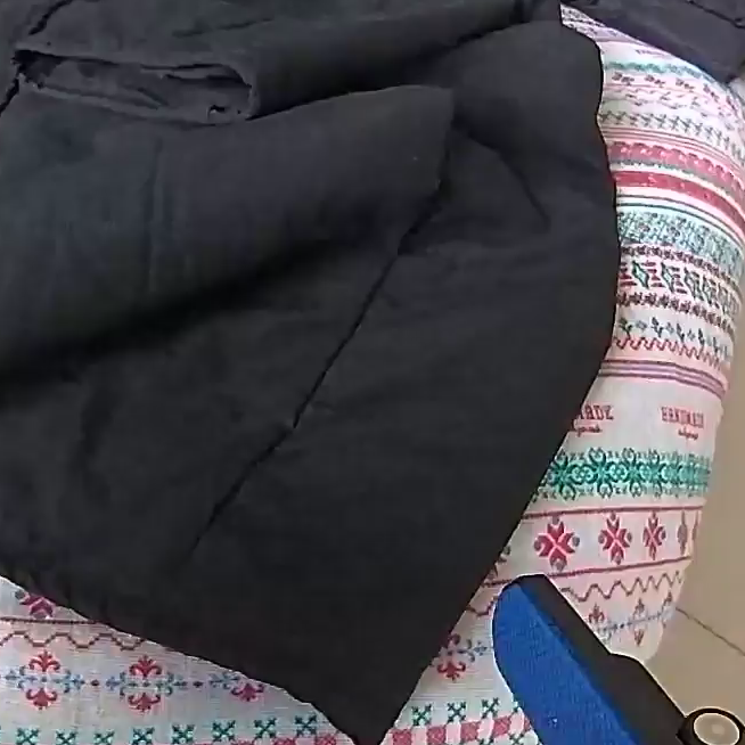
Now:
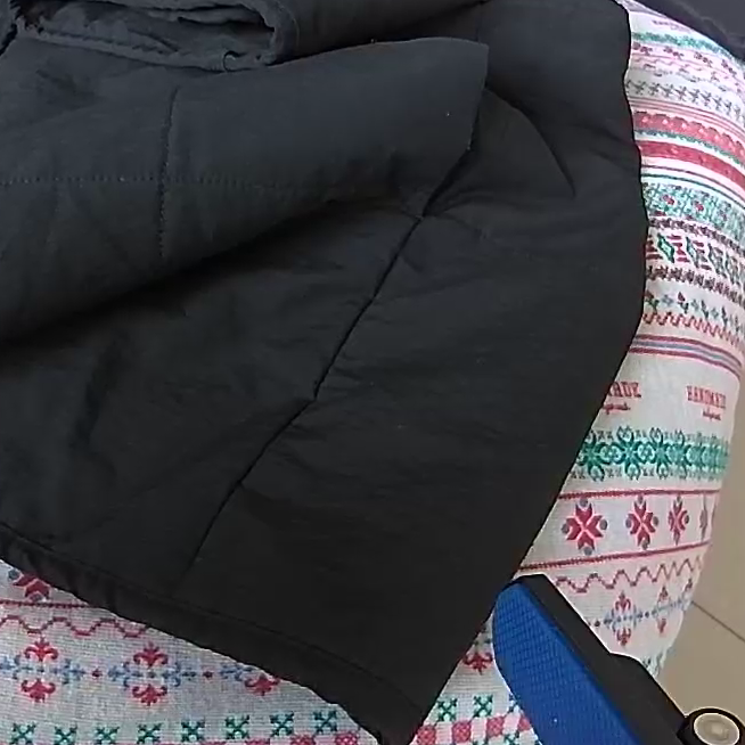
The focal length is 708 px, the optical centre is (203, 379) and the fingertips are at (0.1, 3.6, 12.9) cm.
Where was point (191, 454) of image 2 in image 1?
[179, 480]
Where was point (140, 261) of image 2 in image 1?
[129, 303]
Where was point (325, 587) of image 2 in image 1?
[301, 600]
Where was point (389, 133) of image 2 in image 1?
[356, 180]
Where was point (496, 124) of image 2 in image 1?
[467, 163]
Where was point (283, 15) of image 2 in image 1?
[257, 72]
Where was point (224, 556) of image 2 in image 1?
[209, 572]
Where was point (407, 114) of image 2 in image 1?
[373, 161]
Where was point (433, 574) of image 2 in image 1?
[403, 588]
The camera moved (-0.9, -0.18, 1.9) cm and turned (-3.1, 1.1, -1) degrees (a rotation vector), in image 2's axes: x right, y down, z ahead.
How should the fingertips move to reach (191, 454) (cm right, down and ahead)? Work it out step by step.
Same point in image 1: (179, 480)
Lens distortion: small
Corrected for the turn = (179, 480) rotated by (3.1, -1.1, 1) degrees = (164, 441)
Shift in x = 164 − 191 = -27 px
Pixels from centre = 164 − 203 = -39 px
Depth = (focal length × move right − pixels from centre × move ahead) ÷ shift = (708 × (-0.9) − (-39) × 1.9) ÷ (-27) = (-637.2 − (-74.1)) ÷ (-27) = -563.1 ÷ (-27) = 20.9 cm
Right of the camera = (x − centre x) × depth ÷ focal length = (191 − 203) × 20.9 ÷ 708 = -0.4 cm
Down from the camera = (y − centre y) × depth ÷ focal length = (454 − 379) × 20.9 ÷ 708 = 2.2 cm
Offset = (right, down, depth) − fingertips = (-0.4, 2.2, 20.9) − (0.1, 3.6, 12.9) = (-0.5, -1.4, 8.0) cm
Is that point where the fingertips would close? no
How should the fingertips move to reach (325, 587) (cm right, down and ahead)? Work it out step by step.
Same point in image 1: (301, 600)
Lens distortion: small
Corrected for the turn = (301, 600) rotated by (3.1, -1.1, 1) degrees = (282, 560)
Shift in x = 282 − 325 = -43 px
Pixels from centre = 282 − 203 = 79 px
Depth = (focal length × move right − pixels from centre × move ahead) ÷ shift = (708 × (-0.9) − 79 × 1.9) ÷ (-43) = (-637.2 − 150.1) ÷ (-43) = -787.3 ÷ (-43) = 18.3 cm
Right of the camera ≈ 3.3 cm
Down from the camera ≈ 5.6 cm
Offset = (right, down, depth) − fingertips = (3.3, 5.6, 18.3) − (0.1, 3.6, 12.9) = (3.2, 2.0, 5.4) cm
Is that point where the fingertips would close? no
